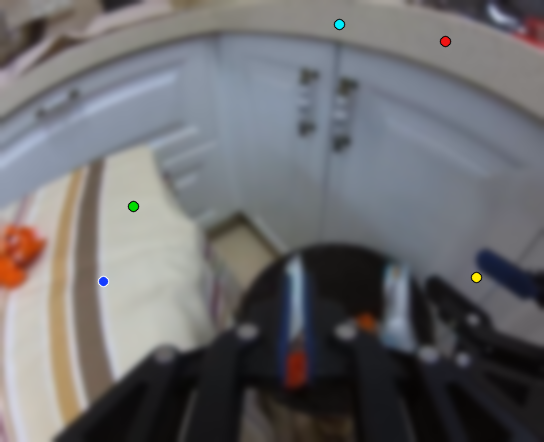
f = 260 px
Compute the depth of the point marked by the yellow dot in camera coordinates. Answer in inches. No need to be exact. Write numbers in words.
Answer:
Eleven inches
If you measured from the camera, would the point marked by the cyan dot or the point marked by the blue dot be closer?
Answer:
The point marked by the blue dot
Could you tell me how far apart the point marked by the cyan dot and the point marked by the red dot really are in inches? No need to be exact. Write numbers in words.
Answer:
Six inches
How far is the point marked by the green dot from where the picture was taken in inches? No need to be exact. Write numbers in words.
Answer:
Ten inches
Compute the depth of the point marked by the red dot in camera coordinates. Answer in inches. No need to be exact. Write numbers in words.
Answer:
Six inches
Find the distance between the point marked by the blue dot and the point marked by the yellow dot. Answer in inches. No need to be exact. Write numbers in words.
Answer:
Seventeen inches
